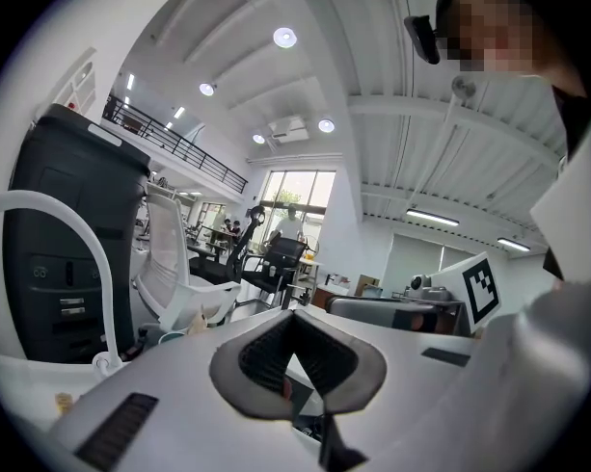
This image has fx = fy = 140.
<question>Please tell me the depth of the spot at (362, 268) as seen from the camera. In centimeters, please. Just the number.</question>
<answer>391.7</answer>
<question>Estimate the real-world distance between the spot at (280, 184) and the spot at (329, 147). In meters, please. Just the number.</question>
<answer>2.317</answer>
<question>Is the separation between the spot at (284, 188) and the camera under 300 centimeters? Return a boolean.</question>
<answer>false</answer>
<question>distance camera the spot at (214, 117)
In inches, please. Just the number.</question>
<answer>158.9</answer>
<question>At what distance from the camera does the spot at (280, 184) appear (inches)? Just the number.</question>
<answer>222.3</answer>
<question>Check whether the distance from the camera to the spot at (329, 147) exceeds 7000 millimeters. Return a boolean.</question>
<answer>false</answer>
